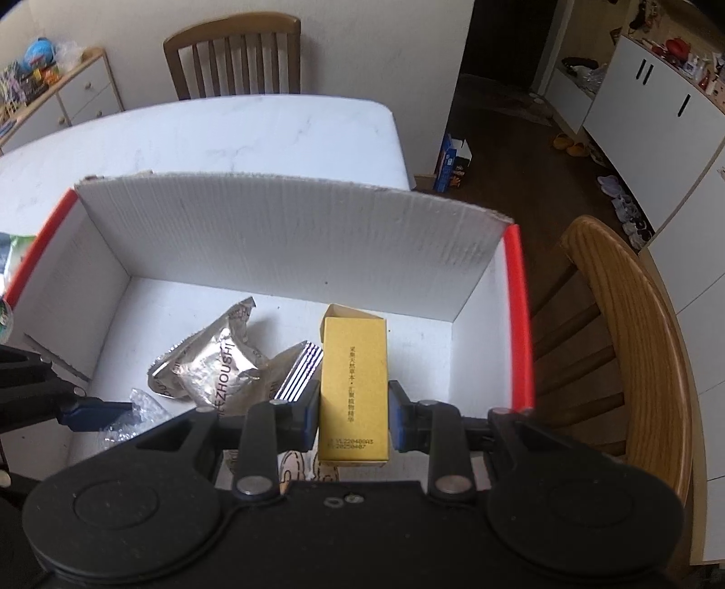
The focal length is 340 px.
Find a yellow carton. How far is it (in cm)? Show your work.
Pixel: (355, 384)
Opposite edges: (321, 385), (388, 387)
Size in the image = sqrt((388 - 321)**2 + (387 - 385)**2) = 67 px
Physical size ~ 2.7 cm
Depth = focal length * physical size / size in the image = 340 * 2.7 / 67 = 13.7 cm
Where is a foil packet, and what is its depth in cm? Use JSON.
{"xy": [212, 363], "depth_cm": 17.8}
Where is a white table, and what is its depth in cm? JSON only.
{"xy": [204, 131], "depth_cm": 36.7}
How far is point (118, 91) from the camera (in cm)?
87.1
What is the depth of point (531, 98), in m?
2.02
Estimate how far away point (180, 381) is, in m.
0.18
